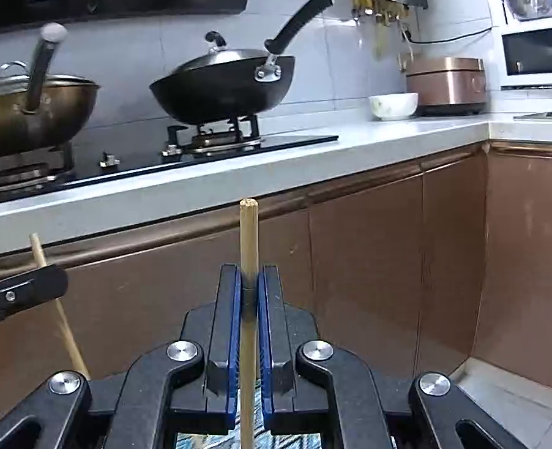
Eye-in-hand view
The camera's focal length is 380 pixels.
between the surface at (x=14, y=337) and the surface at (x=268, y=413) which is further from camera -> the surface at (x=14, y=337)
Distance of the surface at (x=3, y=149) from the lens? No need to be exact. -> 51 centimetres
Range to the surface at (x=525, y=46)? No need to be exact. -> 105 centimetres
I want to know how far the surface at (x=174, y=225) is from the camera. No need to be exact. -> 45 centimetres
